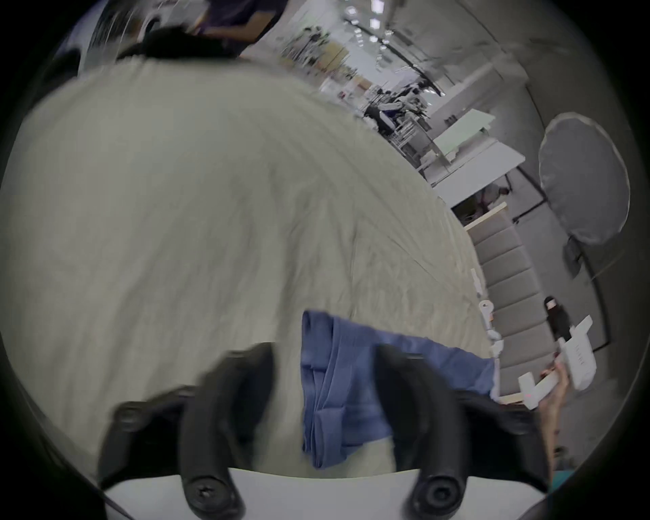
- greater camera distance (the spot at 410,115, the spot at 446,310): spot at 410,115
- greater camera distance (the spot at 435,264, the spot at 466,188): spot at 466,188
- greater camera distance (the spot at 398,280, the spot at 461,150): spot at 461,150
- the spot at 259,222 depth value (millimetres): 169
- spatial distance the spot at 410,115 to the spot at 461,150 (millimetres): 1222
